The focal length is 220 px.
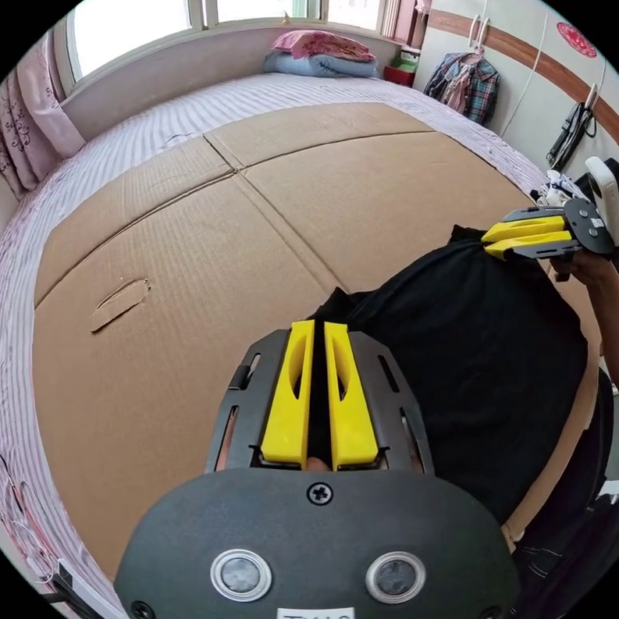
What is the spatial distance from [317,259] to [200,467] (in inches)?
15.38

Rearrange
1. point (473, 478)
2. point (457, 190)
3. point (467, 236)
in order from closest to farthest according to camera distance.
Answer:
point (473, 478), point (467, 236), point (457, 190)

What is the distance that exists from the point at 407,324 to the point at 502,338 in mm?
210

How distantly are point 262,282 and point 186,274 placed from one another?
0.15 m

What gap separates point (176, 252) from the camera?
0.40 m

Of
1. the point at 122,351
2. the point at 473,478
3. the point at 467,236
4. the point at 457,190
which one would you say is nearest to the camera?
the point at 473,478

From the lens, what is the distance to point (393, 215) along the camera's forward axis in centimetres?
45.5

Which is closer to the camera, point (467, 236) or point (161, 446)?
point (161, 446)

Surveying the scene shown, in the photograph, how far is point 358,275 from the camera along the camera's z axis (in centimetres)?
38.2

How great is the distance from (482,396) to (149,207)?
856 mm

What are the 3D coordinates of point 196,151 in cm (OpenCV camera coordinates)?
(-39.0, -55.3, 59.1)

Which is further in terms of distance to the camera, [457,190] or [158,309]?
[457,190]

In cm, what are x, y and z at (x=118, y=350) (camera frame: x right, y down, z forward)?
(-35.2, 6.7, 30.6)

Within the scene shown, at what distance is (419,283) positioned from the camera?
1.171 ft

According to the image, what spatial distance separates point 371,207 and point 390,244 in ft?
0.38

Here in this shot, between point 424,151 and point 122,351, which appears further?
point 424,151

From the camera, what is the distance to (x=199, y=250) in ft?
1.31

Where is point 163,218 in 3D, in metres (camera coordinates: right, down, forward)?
(-0.358, -0.230, 0.446)

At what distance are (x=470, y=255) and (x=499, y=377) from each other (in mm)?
255

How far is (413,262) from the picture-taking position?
1.258ft

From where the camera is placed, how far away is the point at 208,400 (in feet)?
0.93

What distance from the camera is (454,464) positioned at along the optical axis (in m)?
0.23

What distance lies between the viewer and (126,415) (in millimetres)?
259
